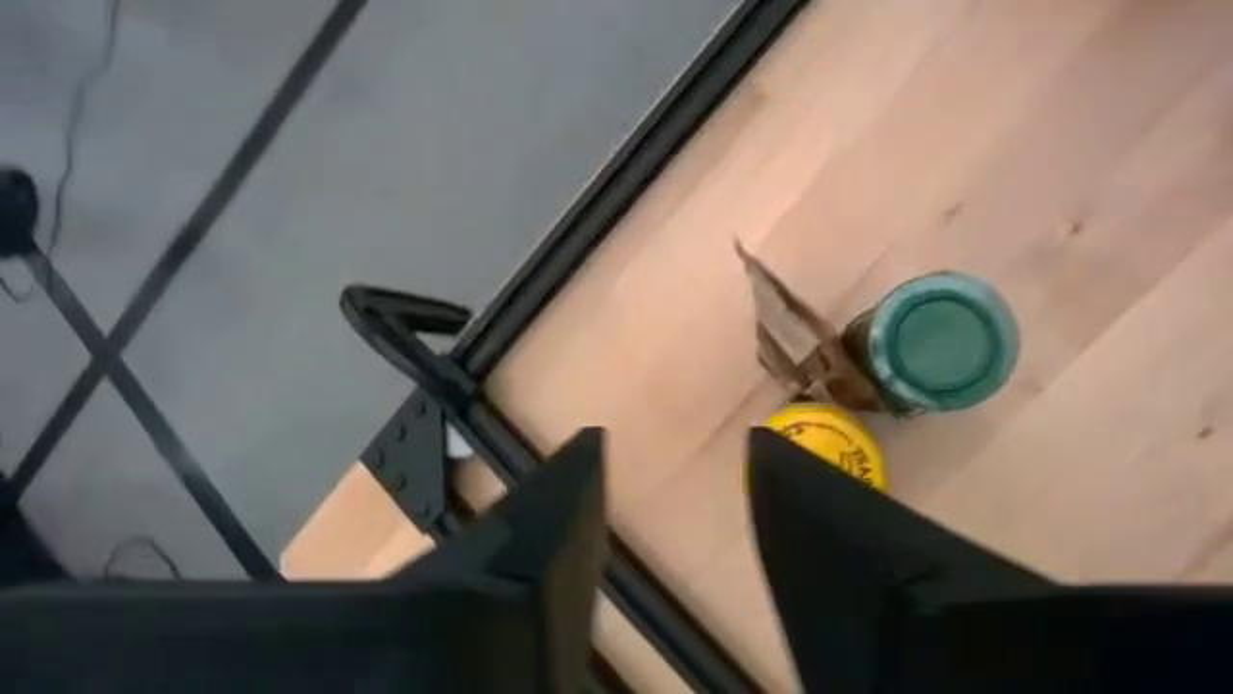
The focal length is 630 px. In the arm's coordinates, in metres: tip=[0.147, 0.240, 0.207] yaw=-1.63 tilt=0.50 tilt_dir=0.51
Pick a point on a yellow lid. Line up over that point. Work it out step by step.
Yellow lid: at (819, 427)
Going straight down, the gripper lands at: (764, 418)
Offset right in the image ≈ 0.025 m
Offset up in the image ≈ 0.001 m
Image right, in the arm's axes = (cos(yaw), sin(yaw)) = (cos(-1.63), sin(-1.63)) = (-0.059, -0.998)
Image up, in the arm's axes = (-sin(yaw), cos(yaw)) = (0.998, -0.059)
Move = offset right × image right + offset up × image up = 0.025 × (-0.059, -0.998) + 0.001 × (0.998, -0.059) = (0.000, -0.025) m
Target = tip + move = (0.147, 0.240) + (0.000, -0.025) = (0.147, 0.215) m
Length of the move = √(0.000² + (-0.025)²) = 0.025 m
Already lined up (within 0.02 m)? 0.025 ≥ 0.02, so no
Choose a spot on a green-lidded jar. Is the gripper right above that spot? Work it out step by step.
Green-lidded jar: at (931, 344)
Going straight down, the gripper lands at: (764, 418)
Offset right in the image ≈ 0.059 m
Offset up in the image ≈ 0.028 m
Image right, in the arm's axes = (cos(yaw), sin(yaw)) = (cos(-1.63), sin(-1.63)) = (-0.059, -0.998)
Image up, in the arm's axes = (-sin(yaw), cos(yaw)) = (0.998, -0.059)
Move = offset right × image right + offset up × image up = 0.059 × (-0.059, -0.998) + 0.028 × (0.998, -0.059) = (0.024, -0.061) m
Target = tip + move = (0.147, 0.240) + (0.024, -0.061) = (0.171, 0.179) m
Length of the move = √(0.024² + (-0.061)²) = 0.066 m
Lined up (within 0.02 m)? 0.066 ≥ 0.02, so no
